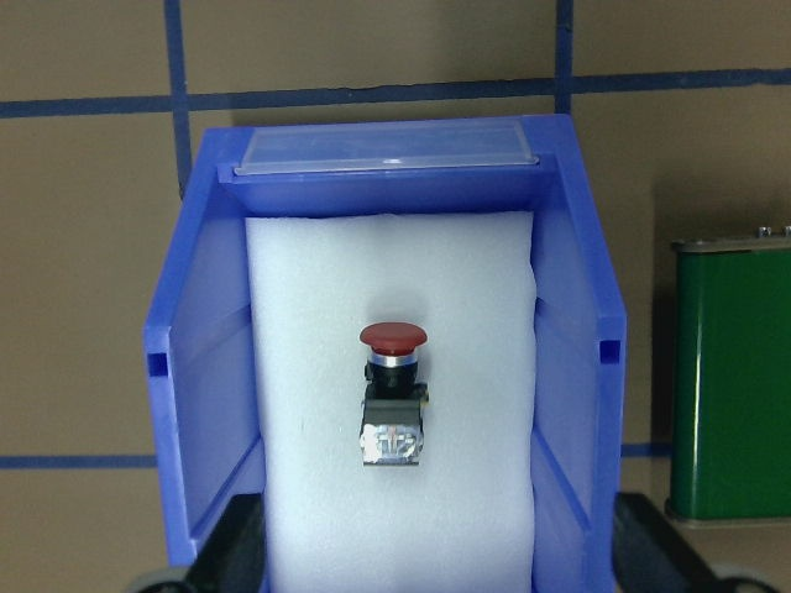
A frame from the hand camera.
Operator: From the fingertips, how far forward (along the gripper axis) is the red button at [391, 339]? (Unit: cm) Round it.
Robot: 16 centimeters.
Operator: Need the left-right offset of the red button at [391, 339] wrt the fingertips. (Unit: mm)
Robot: Left: 18 millimeters.
